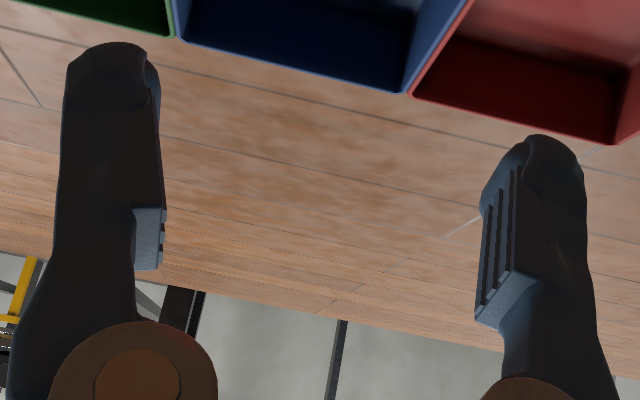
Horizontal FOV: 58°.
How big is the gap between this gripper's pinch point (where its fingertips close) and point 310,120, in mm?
338

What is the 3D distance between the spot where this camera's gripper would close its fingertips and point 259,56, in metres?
0.183

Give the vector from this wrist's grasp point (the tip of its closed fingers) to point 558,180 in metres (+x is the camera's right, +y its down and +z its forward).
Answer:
(0.043, 0.011, -0.011)

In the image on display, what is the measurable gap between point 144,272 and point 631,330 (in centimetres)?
117.6

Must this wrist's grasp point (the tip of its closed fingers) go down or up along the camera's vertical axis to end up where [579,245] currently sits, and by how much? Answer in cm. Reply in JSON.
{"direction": "down", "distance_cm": 2.3}

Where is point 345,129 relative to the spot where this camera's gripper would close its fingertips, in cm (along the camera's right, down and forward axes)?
(1.8, -4.2, 33.8)

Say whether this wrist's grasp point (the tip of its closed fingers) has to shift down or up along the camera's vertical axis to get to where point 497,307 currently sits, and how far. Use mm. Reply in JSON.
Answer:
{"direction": "down", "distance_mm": 33}

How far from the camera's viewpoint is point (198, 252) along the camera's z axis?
1.122 metres

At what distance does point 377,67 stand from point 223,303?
27.141ft

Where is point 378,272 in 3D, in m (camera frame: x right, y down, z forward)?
(0.100, 0.124, 0.985)

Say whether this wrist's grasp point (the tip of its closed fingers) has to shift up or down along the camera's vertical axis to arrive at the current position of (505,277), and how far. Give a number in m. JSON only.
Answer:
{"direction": "down", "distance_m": 0.027}

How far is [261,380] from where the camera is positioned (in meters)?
8.094

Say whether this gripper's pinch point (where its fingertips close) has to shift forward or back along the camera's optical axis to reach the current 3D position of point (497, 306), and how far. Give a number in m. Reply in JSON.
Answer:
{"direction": "back", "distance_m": 0.022}

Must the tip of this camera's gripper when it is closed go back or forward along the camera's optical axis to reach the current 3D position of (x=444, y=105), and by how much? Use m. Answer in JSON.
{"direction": "forward", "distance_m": 0.180}

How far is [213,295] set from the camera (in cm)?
830.8

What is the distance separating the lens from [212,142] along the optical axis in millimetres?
542

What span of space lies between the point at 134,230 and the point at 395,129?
37.4 centimetres

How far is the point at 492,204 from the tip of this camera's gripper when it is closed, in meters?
0.037

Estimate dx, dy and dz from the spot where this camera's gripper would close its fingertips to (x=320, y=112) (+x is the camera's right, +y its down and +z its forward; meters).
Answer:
(-0.002, -0.053, 0.317)

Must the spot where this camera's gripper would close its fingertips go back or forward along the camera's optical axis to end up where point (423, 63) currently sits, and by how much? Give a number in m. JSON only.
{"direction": "forward", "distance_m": 0.146}
